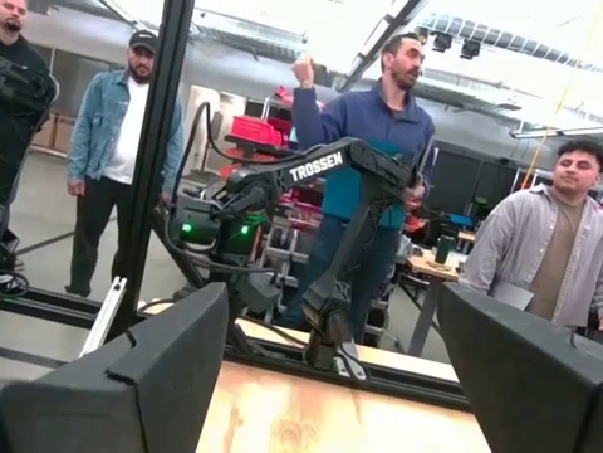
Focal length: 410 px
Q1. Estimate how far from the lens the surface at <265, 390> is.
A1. 64.5 cm.

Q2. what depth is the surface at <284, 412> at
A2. 60.4 cm.

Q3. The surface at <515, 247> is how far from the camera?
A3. 174.0 cm.

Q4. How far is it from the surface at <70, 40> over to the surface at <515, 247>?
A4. 495.4 cm.

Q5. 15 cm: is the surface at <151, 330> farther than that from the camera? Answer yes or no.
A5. No.

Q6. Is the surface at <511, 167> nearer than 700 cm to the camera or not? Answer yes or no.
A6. Yes.

